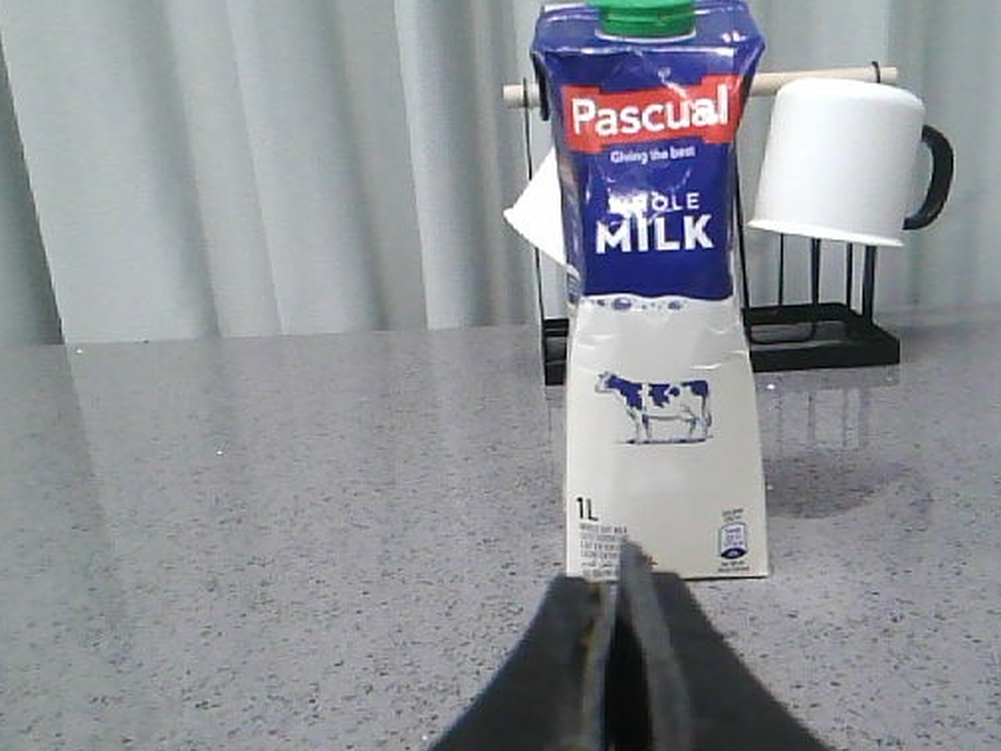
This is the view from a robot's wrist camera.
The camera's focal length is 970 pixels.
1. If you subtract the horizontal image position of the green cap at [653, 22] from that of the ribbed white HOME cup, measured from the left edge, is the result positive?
yes
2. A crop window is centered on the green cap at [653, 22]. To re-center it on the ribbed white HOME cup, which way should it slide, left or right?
right
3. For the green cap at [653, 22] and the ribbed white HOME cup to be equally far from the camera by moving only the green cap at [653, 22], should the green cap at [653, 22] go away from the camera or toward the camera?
away from the camera
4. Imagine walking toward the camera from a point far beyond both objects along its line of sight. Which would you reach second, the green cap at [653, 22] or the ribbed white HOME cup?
the green cap
